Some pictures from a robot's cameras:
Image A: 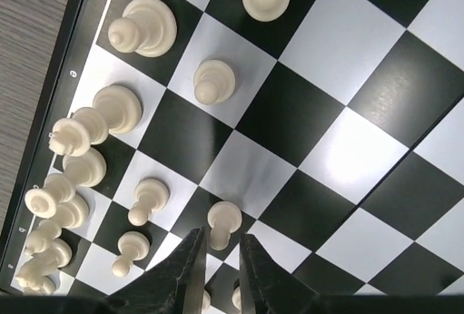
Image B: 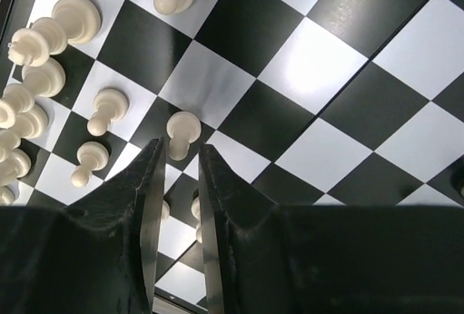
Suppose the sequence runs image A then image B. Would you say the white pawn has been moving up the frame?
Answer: yes
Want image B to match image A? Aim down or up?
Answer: up
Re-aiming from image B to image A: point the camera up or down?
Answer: up
